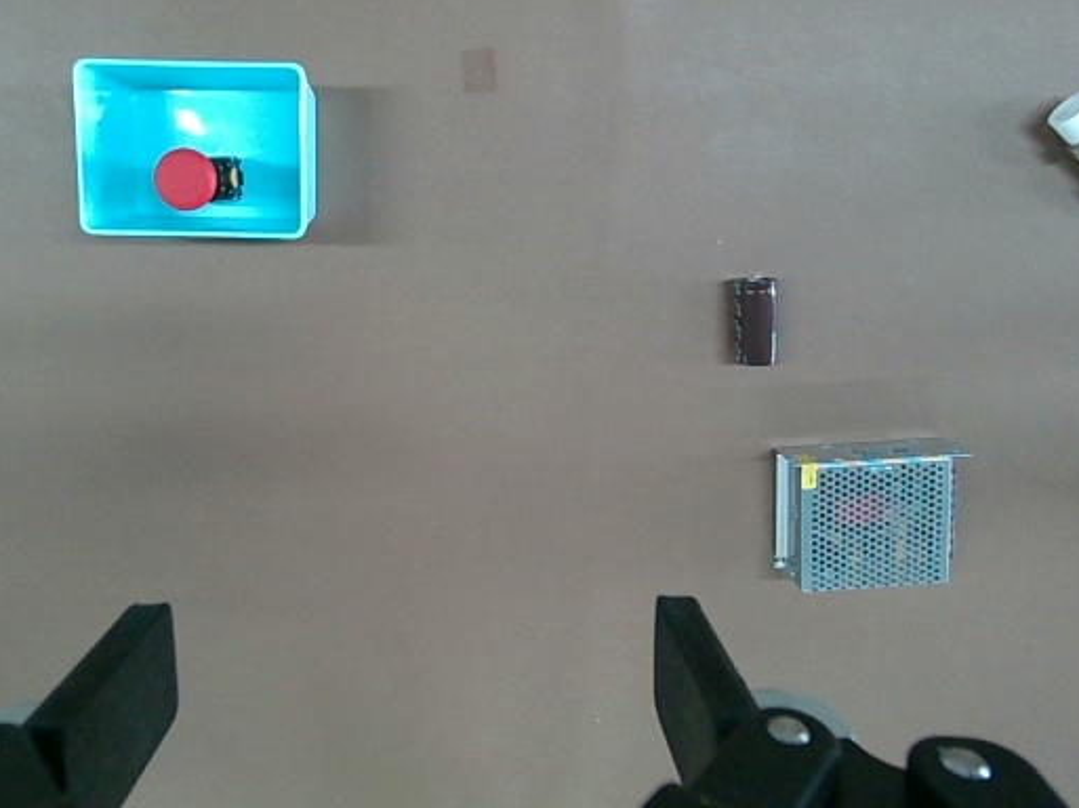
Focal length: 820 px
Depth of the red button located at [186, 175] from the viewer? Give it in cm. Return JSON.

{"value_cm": 50.3}

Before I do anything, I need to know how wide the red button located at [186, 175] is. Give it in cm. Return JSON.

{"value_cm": 3.9}

